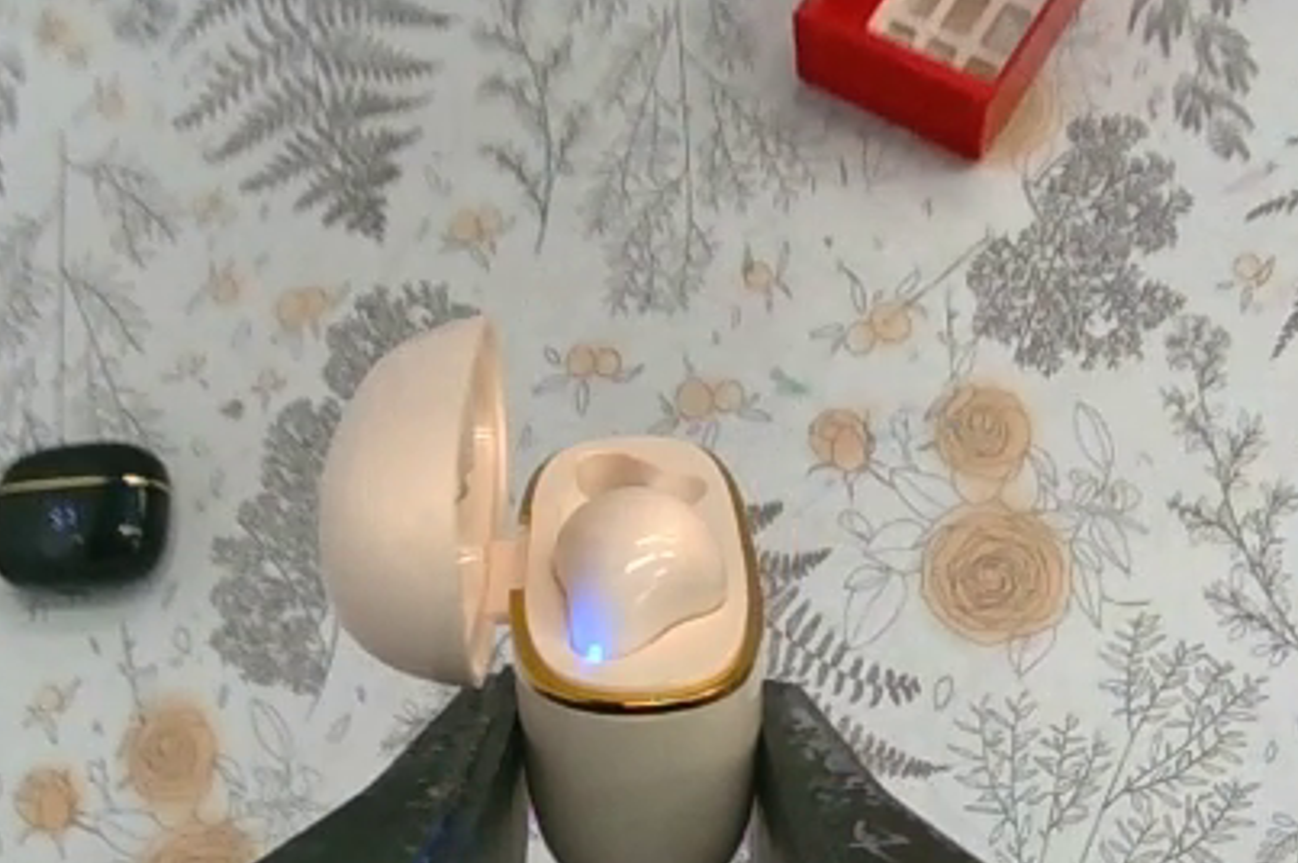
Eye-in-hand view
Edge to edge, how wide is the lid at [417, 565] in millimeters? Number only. 16
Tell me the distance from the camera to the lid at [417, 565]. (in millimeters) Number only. 116
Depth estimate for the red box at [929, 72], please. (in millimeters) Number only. 389
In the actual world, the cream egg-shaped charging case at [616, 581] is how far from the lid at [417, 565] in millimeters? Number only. 17
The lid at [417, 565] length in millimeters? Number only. 31
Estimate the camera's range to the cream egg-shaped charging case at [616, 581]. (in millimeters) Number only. 120
